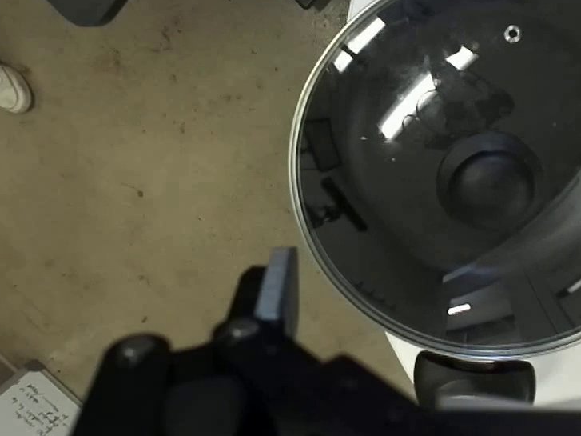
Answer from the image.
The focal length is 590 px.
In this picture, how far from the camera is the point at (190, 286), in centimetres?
153.7cm from the camera.
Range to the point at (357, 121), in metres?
About 0.414m.
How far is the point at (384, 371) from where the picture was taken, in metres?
1.449m or so.
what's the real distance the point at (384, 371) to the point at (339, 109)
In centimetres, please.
Roughly 115.9cm.
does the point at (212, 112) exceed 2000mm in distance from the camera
No.
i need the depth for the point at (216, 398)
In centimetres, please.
Roughly 11.4cm from the viewpoint.
